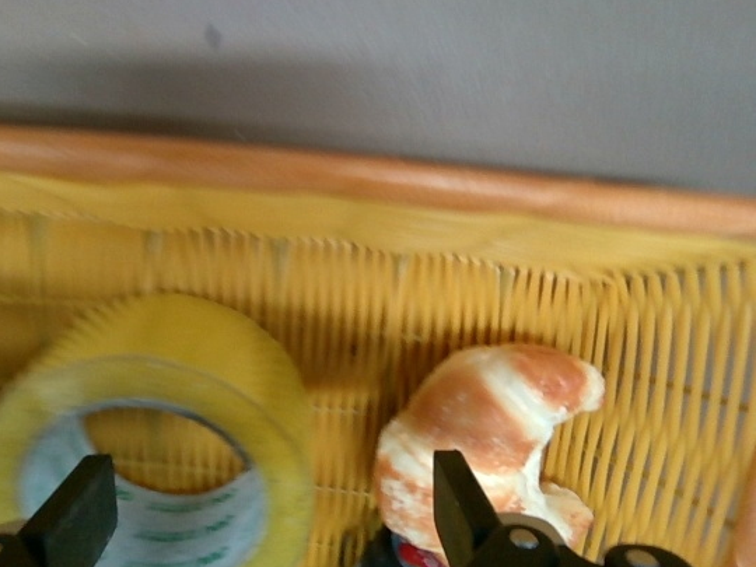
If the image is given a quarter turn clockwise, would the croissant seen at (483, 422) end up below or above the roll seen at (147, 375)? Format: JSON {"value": "below"}
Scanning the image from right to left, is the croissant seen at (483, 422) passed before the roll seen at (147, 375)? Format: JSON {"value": "yes"}
